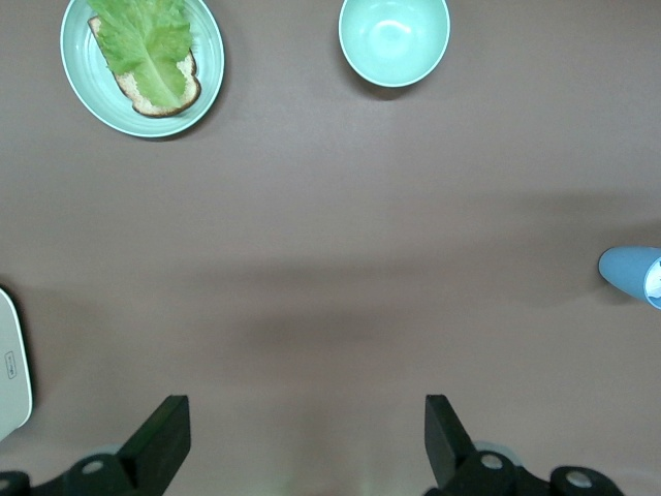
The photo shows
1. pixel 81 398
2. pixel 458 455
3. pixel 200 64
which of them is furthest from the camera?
pixel 81 398

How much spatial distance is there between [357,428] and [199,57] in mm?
592

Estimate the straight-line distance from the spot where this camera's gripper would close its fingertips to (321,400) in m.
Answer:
0.495

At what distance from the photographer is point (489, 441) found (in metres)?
0.657

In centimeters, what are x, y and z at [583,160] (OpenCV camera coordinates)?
(36.3, -13.4, 57.8)

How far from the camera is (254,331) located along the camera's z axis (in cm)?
60.2

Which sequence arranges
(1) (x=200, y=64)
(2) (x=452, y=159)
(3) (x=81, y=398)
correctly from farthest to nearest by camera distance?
(3) (x=81, y=398) → (2) (x=452, y=159) → (1) (x=200, y=64)

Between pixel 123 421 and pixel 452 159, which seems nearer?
pixel 452 159

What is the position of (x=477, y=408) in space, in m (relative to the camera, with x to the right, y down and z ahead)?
(0.233, 0.253, 0.645)

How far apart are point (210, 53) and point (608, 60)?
1.791 ft

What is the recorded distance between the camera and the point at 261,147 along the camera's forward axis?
1.813ft

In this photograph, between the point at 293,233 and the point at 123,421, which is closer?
the point at 293,233

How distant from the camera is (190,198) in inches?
22.08

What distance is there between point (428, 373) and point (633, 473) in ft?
1.363

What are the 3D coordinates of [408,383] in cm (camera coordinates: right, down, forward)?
(11.8, 20.7, 63.0)

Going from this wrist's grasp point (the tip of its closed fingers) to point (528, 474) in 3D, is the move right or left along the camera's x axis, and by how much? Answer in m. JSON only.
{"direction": "right", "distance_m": 0.062}

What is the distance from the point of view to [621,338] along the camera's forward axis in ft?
2.083

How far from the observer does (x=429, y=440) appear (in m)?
0.143

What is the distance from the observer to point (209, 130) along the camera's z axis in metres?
0.545

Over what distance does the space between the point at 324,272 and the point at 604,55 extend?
495mm

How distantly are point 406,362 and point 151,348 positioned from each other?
38.9 centimetres

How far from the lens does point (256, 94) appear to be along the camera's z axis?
1.769 ft

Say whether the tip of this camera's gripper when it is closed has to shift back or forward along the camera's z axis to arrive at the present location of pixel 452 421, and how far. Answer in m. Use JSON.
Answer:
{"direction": "back", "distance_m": 0.037}

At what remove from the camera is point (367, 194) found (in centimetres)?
57.2

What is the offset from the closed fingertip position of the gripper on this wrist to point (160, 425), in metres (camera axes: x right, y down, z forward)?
(-0.045, -0.007, -0.038)

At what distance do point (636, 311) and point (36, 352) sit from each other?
3.035 ft

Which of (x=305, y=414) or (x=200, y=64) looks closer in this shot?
(x=200, y=64)
